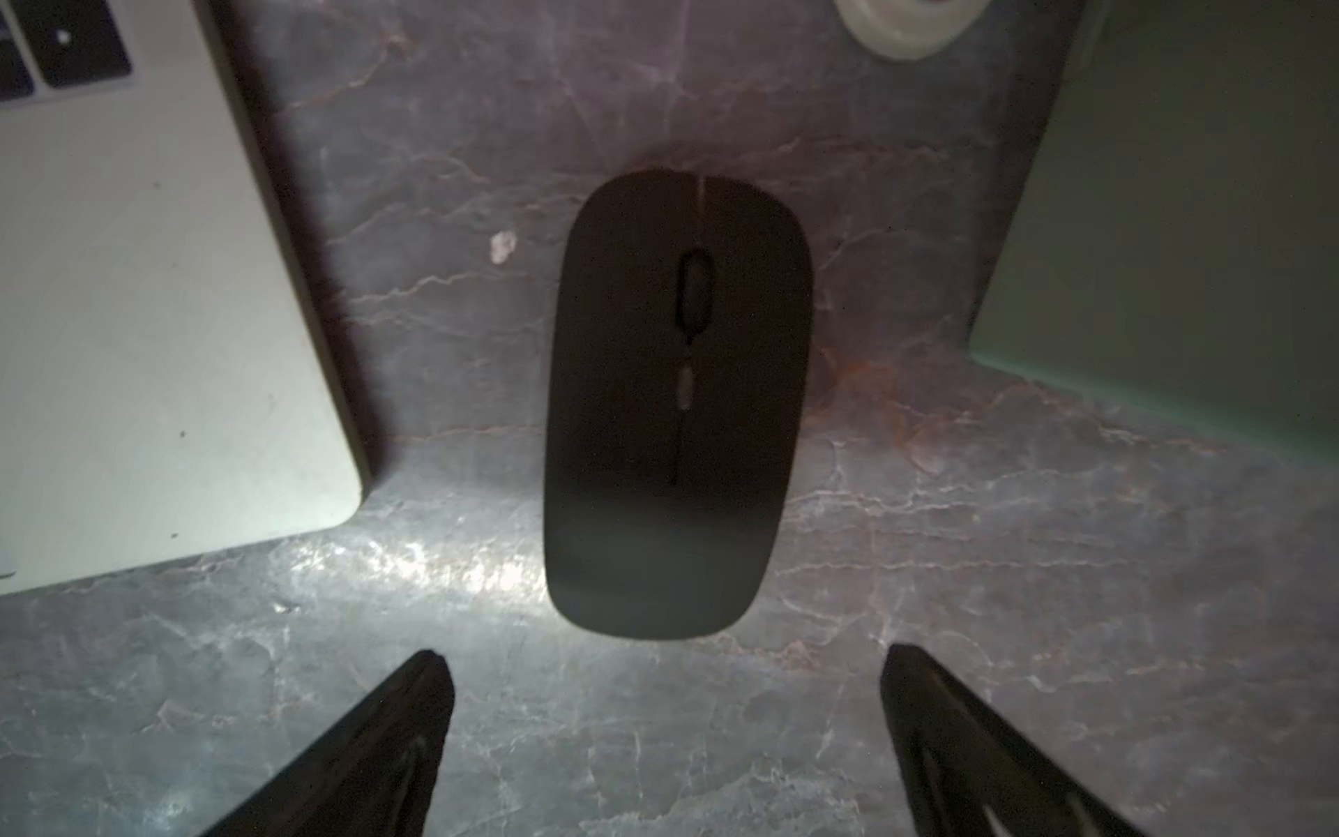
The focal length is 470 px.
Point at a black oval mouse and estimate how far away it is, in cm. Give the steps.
Location: (685, 291)
Opposite edges: (651, 638), (698, 176)
Span in the image = √((698 - 651)² + (638 - 176)²) = 464 px
Real span ≈ 10.6 cm
Distance from the camera = focal length · real span / span in the image = 470 · 10.6 / 464 = 10.7 cm
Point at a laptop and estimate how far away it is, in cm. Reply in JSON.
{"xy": [174, 431], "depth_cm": 10.8}
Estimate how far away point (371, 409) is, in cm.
11.8
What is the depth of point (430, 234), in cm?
10.9
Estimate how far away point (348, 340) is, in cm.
11.3
